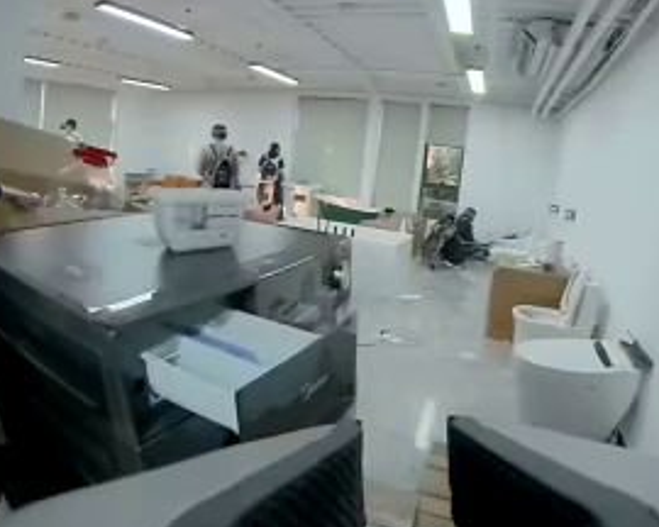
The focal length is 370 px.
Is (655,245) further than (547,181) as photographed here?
No

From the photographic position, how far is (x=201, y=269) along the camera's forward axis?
1.724 feet

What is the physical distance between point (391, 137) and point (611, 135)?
2876mm

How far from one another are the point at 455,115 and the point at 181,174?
3701mm

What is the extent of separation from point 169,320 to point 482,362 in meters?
2.454

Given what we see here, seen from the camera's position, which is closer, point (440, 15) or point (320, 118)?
point (440, 15)

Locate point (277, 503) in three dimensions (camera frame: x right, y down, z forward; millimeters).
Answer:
(-13, 52, 75)

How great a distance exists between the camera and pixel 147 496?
73 mm

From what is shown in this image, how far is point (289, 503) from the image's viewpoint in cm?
7.7

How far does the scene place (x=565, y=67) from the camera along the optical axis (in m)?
2.657

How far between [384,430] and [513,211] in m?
3.720

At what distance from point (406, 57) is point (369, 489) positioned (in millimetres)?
4474

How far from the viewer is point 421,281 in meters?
4.123

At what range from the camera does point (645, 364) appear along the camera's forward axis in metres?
1.357

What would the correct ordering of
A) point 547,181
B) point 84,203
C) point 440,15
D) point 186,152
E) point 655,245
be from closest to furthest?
point 84,203, point 655,245, point 440,15, point 547,181, point 186,152

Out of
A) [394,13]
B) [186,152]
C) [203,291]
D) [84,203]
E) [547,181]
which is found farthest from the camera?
[186,152]

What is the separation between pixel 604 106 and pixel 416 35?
6.715 ft

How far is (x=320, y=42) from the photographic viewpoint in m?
3.986

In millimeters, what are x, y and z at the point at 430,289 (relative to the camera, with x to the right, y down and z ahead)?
(1101, 293, 3938)

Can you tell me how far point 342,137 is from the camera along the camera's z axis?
477.8 centimetres

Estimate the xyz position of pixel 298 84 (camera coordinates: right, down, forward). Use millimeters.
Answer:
(-476, -2418, 4736)

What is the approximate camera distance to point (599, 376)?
1.406 meters
